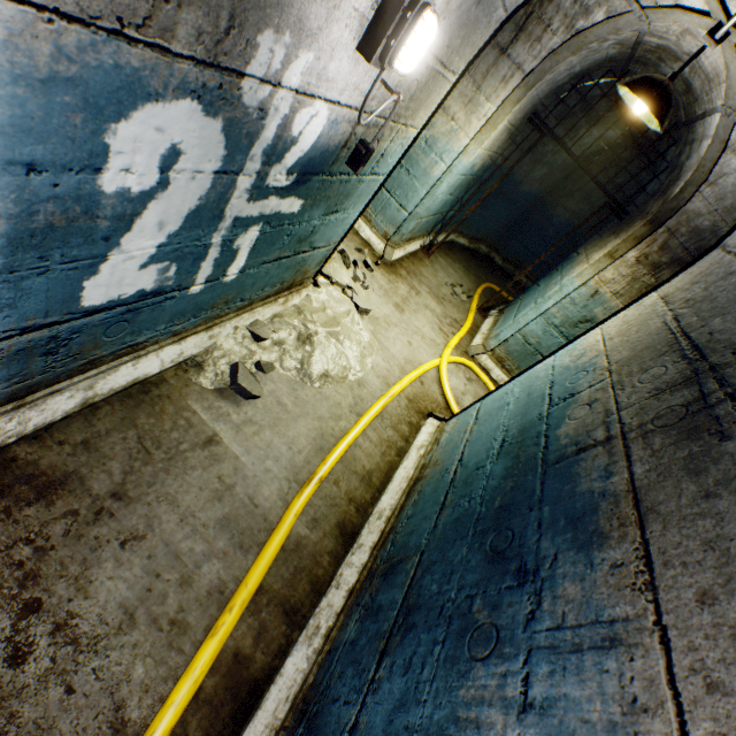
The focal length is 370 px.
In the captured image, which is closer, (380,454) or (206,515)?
(206,515)

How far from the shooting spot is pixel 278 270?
2.48 m

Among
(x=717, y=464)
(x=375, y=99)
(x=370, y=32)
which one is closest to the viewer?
(x=717, y=464)

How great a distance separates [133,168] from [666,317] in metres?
2.29

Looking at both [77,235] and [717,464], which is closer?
[717,464]

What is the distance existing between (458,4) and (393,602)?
258cm

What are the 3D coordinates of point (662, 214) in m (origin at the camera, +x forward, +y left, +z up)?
(3.43, -2.75, 1.43)

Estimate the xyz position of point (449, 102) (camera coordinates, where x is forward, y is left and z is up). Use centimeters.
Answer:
(379, -83, 273)

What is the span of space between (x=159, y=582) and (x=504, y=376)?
4.18 meters

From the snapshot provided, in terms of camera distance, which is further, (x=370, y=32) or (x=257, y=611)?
(x=257, y=611)

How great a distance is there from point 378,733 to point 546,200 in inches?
328

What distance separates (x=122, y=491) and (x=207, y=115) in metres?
1.59

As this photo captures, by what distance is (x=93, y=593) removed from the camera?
1457mm

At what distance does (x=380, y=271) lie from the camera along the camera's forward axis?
4.52 m

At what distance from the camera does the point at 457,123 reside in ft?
12.6

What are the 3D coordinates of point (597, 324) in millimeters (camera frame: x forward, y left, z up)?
(2422, -1510, 284)

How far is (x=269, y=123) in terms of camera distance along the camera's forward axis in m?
1.31

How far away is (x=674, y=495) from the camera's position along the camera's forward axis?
1.01 m

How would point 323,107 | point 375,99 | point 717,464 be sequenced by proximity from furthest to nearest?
point 375,99 → point 323,107 → point 717,464

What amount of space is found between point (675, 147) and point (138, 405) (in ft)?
18.4

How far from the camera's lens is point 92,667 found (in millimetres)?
1349

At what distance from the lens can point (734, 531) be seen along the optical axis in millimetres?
825

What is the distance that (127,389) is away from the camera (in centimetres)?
196
